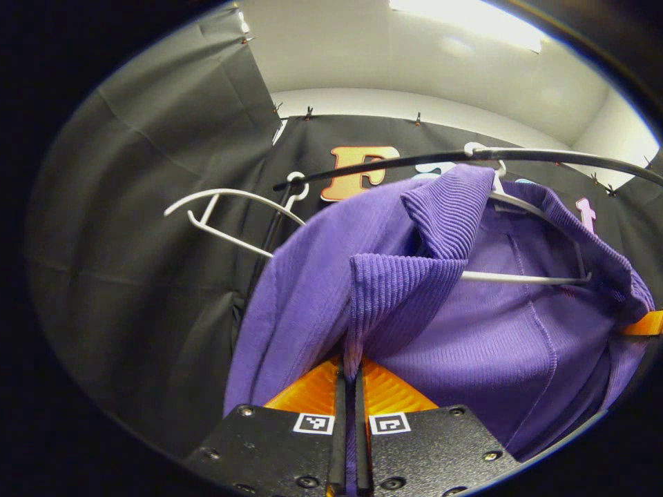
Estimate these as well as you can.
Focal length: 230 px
What's the range from the camera to the point at (216, 114), in centimetres? Round it. Answer: The point at (216, 114) is at a depth of 58 cm.
From the camera's point of view, which is nearer: the point at (450, 219) or the point at (210, 241)? Answer: Depth-wise, of the point at (450, 219) and the point at (210, 241), the nearer is the point at (450, 219).
Out of the point at (266, 94) and the point at (403, 253), which one is the farther away? Answer: Between the point at (266, 94) and the point at (403, 253), the object deeper in the scene is the point at (266, 94).
Is the point at (180, 235) less than 100 cm away from where the picture was taken? Answer: yes
What's the length of the vector from the point at (210, 241) to the point at (216, 114), in centimetres? Round it. Answer: The 3D distance between the point at (210, 241) and the point at (216, 114) comes to 53 cm.
In this photo, does the point at (375, 158) lie less than 40 cm from the point the shot was taken from? Answer: no
